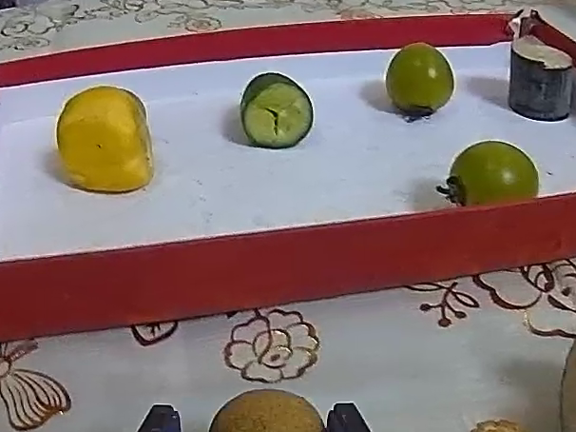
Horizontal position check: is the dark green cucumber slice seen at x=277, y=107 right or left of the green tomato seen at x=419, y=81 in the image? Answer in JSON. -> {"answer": "left"}
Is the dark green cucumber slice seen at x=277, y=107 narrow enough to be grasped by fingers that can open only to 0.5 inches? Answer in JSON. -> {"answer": false}
